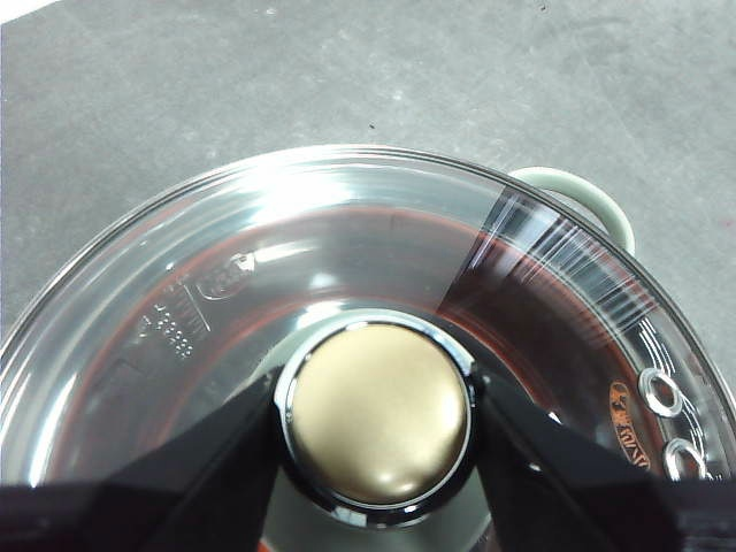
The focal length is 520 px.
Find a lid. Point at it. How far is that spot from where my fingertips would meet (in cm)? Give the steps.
Where the fingertips would meet: pixel (375, 381), depth ≈ 13.3 cm
Lid: pixel (162, 321), depth ≈ 17.8 cm
Forward = object depth − fingertip depth = 17.8 − 13.3 = 4.5 cm
Right of the fingertips ≈ -7.2 cm
Down from the fingertips ≈ -1.2 cm
Distance = √(forward² + right² + down²) = √(4.5² + (-7.2)² + (-1.2)²) = 8.6 cm
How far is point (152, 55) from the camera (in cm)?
44.4
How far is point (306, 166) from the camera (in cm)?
19.2
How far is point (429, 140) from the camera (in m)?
0.413
